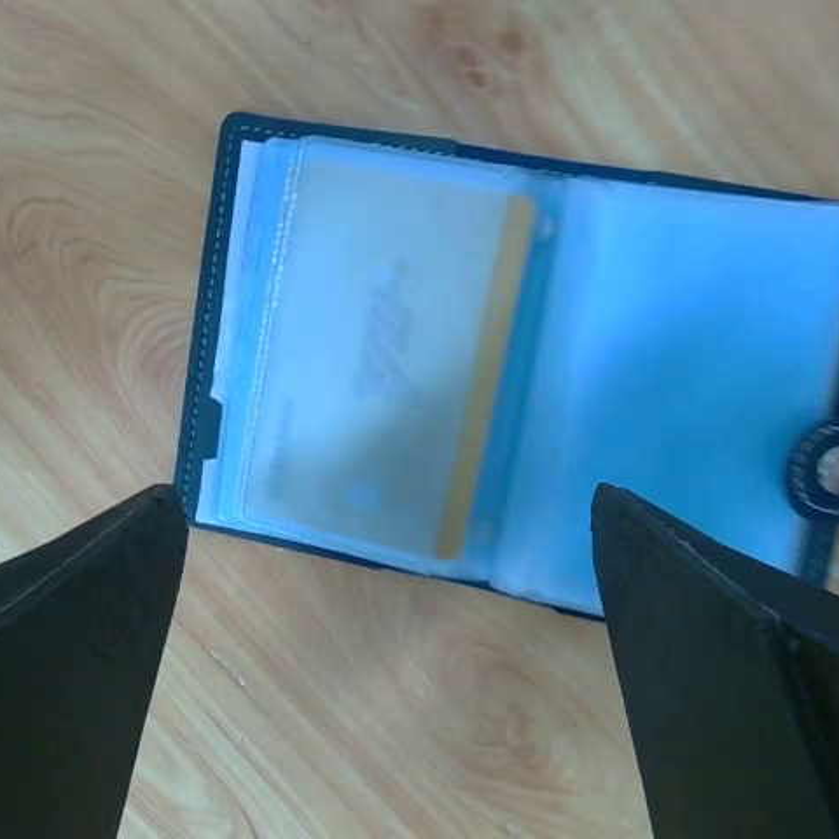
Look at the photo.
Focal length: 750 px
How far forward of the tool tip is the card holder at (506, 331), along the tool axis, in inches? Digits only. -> 1.6
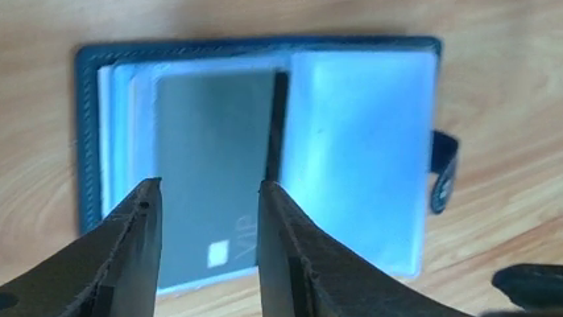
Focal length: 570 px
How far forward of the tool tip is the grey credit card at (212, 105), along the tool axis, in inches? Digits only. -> 2.2
